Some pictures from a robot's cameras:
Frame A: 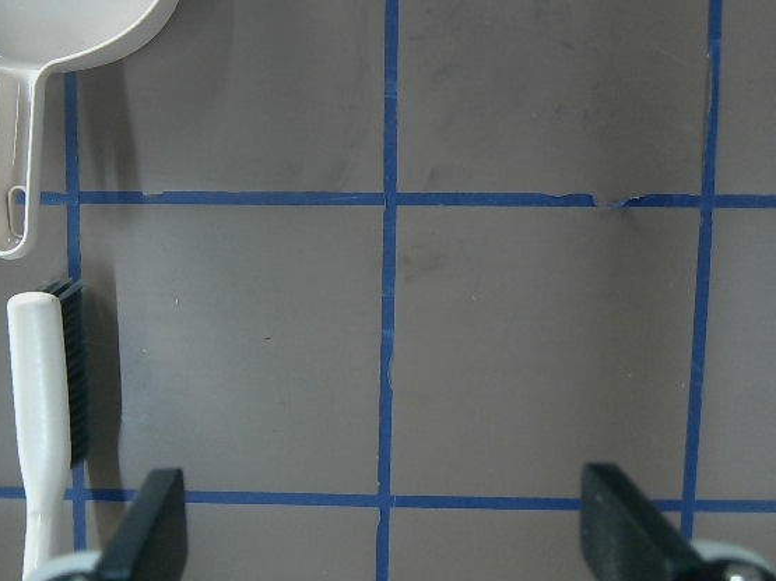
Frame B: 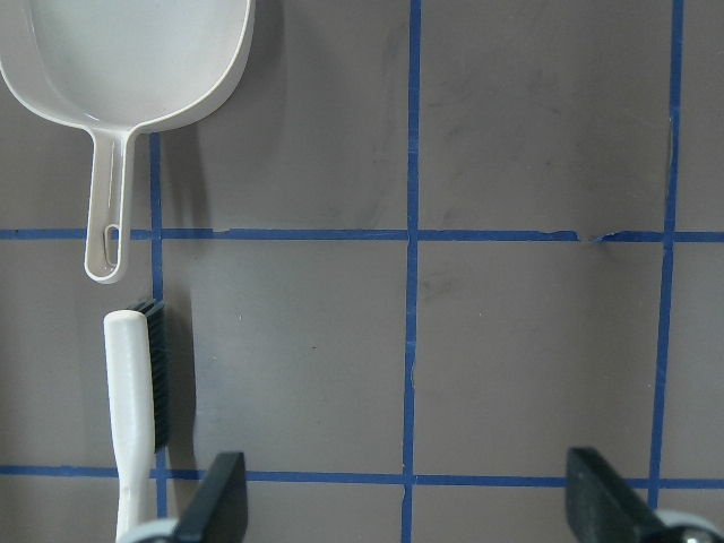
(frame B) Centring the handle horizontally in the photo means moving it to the right.
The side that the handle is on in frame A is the left.
